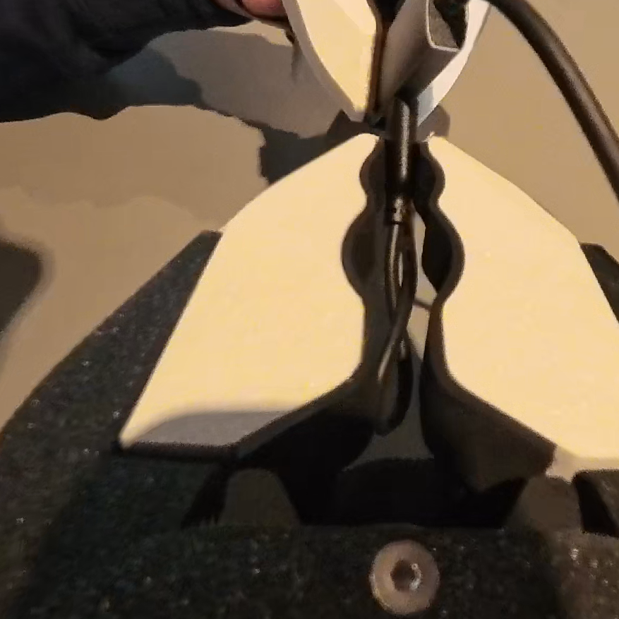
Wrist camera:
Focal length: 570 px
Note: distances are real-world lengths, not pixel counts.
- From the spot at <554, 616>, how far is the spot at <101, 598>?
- approximately 38 millimetres
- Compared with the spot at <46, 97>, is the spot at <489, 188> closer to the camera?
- yes
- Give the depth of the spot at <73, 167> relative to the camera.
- approximately 325 millimetres
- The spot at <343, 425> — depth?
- approximately 76 millimetres
